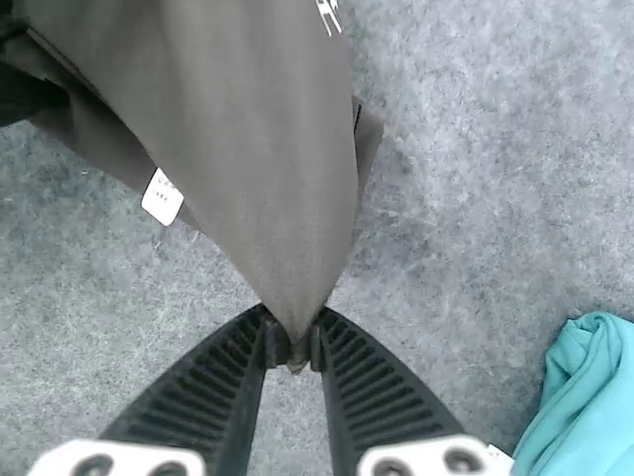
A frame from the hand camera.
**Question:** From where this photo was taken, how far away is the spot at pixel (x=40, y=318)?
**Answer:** approximately 20.9 centimeters

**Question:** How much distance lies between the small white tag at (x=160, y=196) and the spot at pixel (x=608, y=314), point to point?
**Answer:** approximately 22.7 centimeters

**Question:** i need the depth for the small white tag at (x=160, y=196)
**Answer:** approximately 20.4 centimeters

